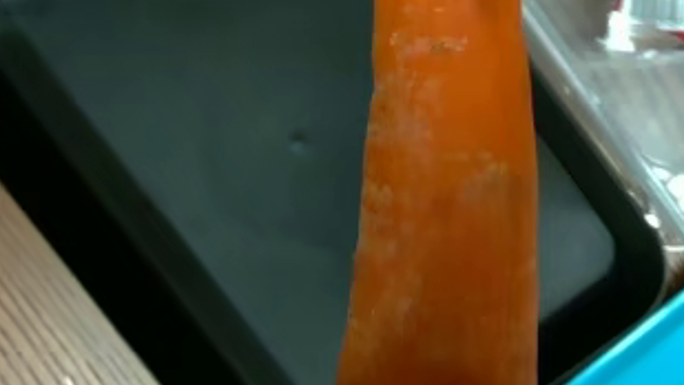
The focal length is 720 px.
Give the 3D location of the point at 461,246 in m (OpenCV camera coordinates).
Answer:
(0.014, 0.006, 0.085)

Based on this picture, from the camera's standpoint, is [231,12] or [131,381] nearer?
[231,12]

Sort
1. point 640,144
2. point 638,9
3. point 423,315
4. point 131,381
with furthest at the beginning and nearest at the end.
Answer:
1. point 131,381
2. point 640,144
3. point 638,9
4. point 423,315

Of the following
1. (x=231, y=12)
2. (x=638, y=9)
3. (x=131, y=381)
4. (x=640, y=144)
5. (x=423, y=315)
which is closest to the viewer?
(x=423, y=315)

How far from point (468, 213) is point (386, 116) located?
1.7cm

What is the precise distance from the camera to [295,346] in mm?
319

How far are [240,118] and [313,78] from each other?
3.6 centimetres

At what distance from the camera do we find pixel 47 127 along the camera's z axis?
0.326 m

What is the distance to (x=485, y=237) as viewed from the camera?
86 millimetres

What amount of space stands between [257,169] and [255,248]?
3.4 cm

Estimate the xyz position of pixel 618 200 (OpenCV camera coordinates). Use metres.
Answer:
(0.115, 0.003, 0.288)

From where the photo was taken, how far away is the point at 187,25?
0.314 m

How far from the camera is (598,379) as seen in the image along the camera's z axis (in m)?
0.299

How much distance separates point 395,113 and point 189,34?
239 mm

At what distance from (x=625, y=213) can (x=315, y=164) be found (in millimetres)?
132

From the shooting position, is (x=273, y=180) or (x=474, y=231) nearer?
(x=474, y=231)

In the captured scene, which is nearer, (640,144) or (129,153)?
(640,144)

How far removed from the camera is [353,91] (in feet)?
1.001

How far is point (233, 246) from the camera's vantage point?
0.319m

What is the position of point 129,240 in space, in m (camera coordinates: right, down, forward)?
(-0.090, 0.020, 0.323)

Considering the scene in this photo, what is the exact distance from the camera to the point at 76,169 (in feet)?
1.064

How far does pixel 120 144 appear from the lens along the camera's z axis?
1.058ft
